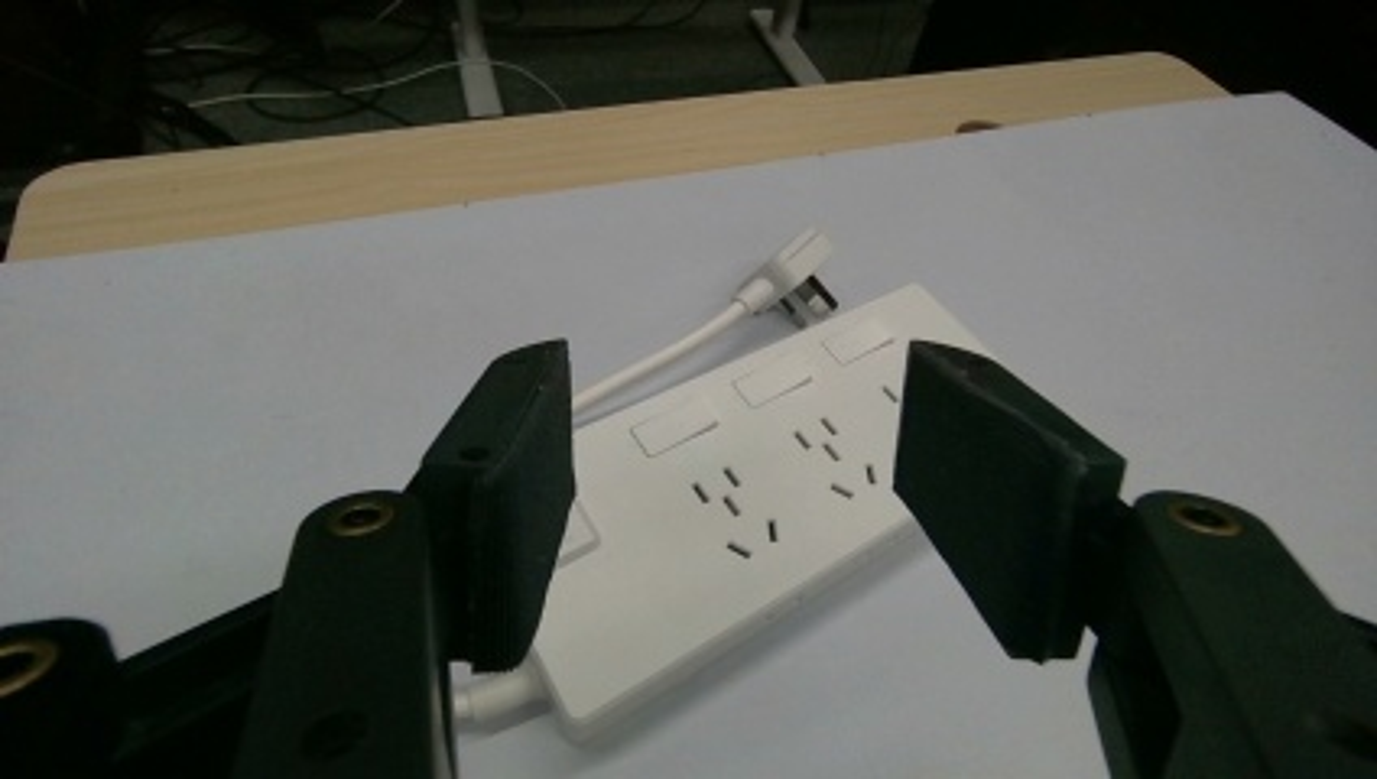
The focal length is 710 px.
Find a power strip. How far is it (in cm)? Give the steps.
Position in the image: (738, 507)
Edge pixels: (676, 387), (809, 595)
Span in pixels = √((809 - 676)² + (595 - 387)²) = 247 px
Actual span ≈ 8.7 cm
Distance from the camera = focal length · actual span / span in pixels = 710 · 8.7 / 247 = 25.0 cm
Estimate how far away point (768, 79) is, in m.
1.745
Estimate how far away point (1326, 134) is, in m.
0.492
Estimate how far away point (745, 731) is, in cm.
21.8
